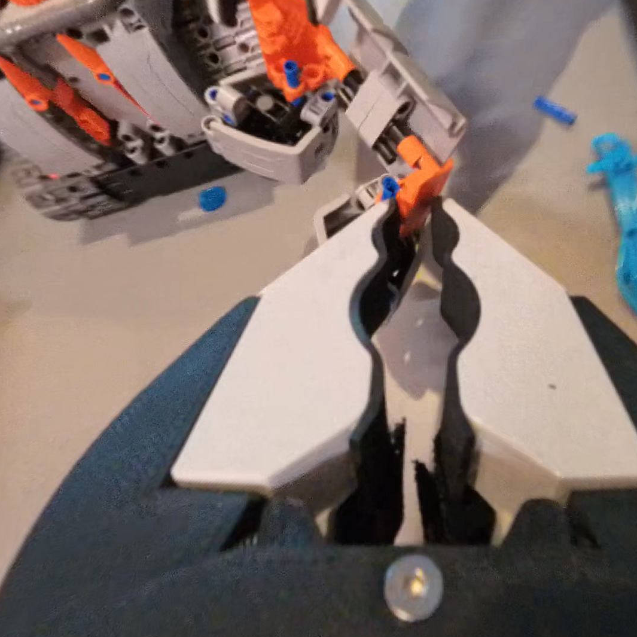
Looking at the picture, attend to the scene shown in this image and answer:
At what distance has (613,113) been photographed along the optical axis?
0.681ft

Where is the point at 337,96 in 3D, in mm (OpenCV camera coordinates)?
(7, -72, 148)

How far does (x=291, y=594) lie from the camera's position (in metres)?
0.055

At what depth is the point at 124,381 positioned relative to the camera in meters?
0.275

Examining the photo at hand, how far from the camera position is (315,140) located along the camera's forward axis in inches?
6.26

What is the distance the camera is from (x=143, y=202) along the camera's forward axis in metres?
0.310

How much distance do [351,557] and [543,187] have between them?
0.210 metres

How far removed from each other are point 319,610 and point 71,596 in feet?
0.092

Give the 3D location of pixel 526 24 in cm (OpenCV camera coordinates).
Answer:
(12.0, -17.3, 24.2)

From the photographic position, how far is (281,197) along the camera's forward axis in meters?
0.273

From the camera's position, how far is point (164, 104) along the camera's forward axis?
0.735 feet

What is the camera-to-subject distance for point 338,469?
73 millimetres

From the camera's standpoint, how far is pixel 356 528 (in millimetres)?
205

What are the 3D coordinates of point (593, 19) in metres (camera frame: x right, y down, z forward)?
(0.154, -0.169, 0.225)
